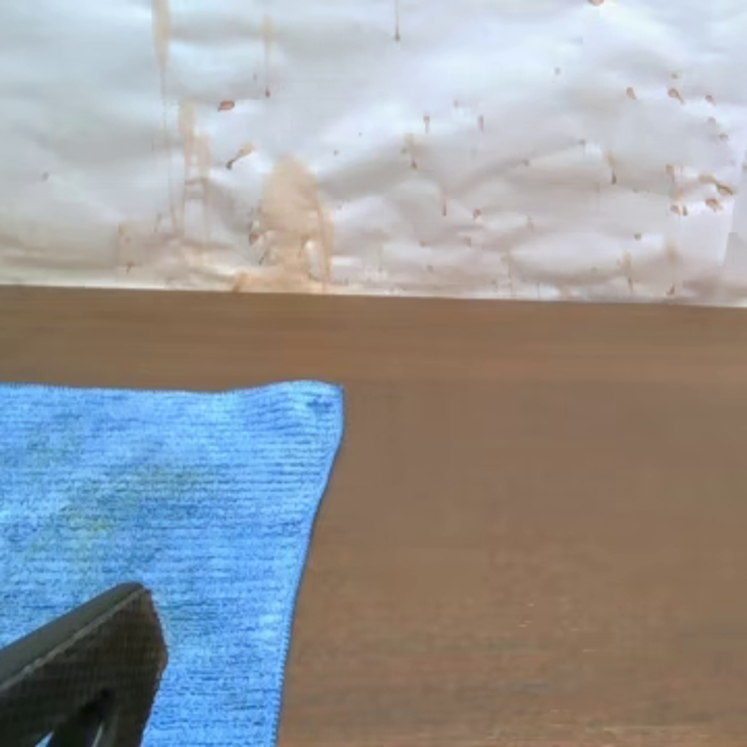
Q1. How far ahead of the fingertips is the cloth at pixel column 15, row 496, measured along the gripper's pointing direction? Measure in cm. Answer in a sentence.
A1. Along where the gripper points, the separation between its tips and the cloth at pixel column 15, row 496 is 20.8 cm.

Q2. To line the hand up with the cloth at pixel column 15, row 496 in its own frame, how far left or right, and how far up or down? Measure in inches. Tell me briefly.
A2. Move 10.3 in to the left and 5.8 in down.

